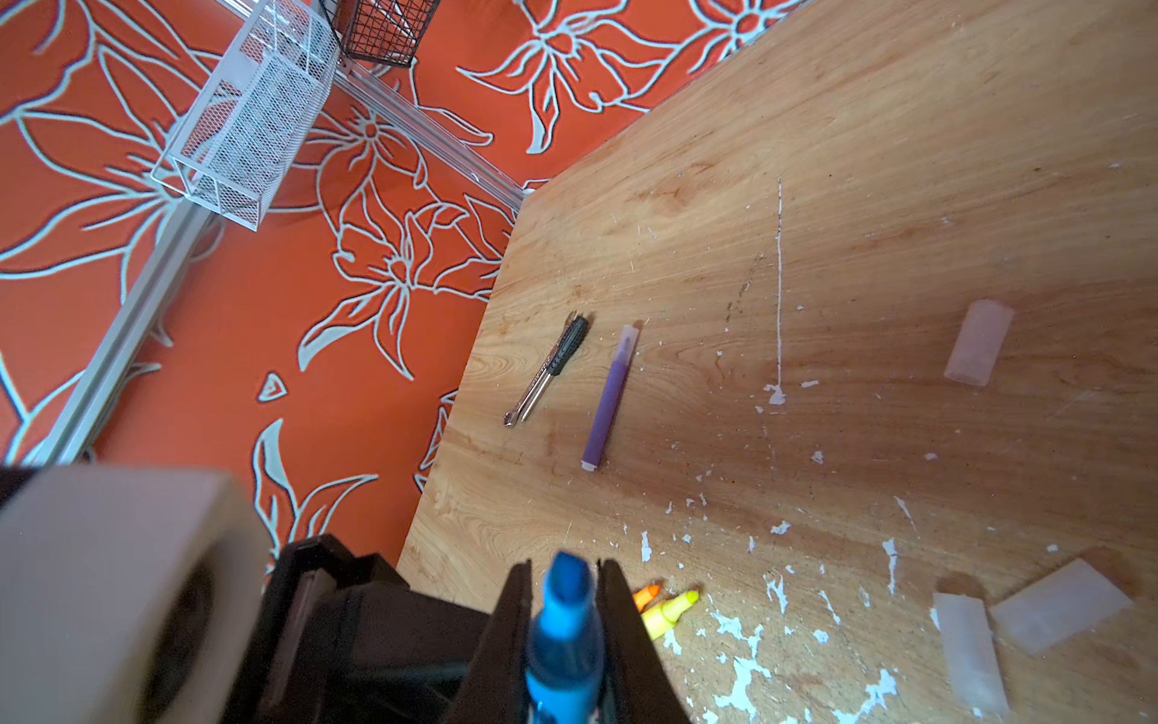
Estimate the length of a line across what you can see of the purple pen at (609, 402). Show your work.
True size ≈ 13.6 cm
Edges: (588, 471), (633, 326)
Size in pixels = √((633 - 588)² + (471 - 326)²) = 152 px
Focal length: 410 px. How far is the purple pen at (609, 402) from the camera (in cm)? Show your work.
Distance = focal length · true size / size in pixels = 410 · 13.6 / 152 = 36.7 cm
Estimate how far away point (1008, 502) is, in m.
0.173
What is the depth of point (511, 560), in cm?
42.8
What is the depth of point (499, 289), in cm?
74.5
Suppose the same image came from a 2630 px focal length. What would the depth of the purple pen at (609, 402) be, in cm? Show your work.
Distance = focal length · true size / size in pixels = 2630 · 13.6 / 152 = 235.3 cm
